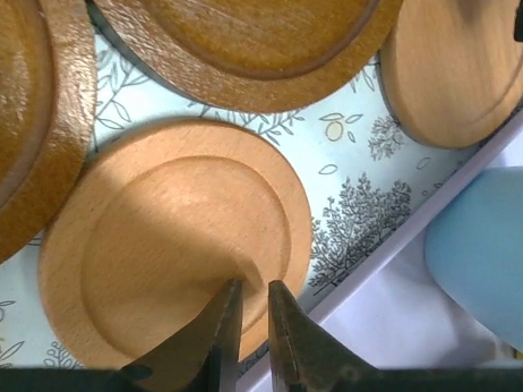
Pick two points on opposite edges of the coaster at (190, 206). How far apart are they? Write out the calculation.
Real size ~ 8.7 cm
Edge pixels: (42, 251), (310, 232)
Size in pixels = sqrt((310 - 42)**2 + (251 - 232)**2) = 269 px
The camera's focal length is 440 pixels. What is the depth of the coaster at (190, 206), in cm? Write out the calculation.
Distance from the camera = focal length * real size / size in pixels = 440 * 8.7 / 269 = 14.2 cm
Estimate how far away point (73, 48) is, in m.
0.10
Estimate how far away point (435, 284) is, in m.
0.21
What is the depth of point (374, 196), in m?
0.18
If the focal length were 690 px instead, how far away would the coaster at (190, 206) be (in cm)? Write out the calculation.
Distance from the camera = focal length * real size / size in pixels = 690 * 8.7 / 269 = 22.3 cm
